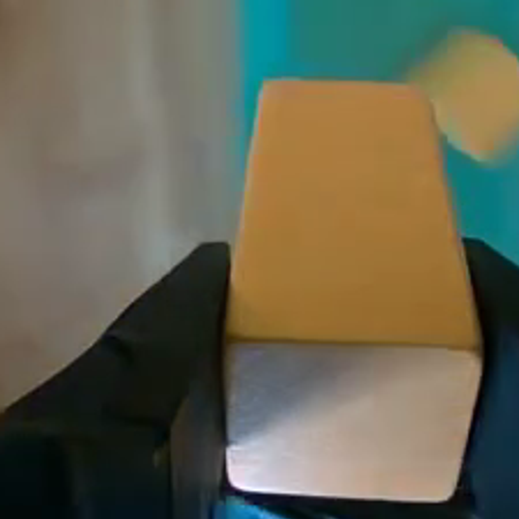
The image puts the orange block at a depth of ten centimetres.
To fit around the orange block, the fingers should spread three centimetres.
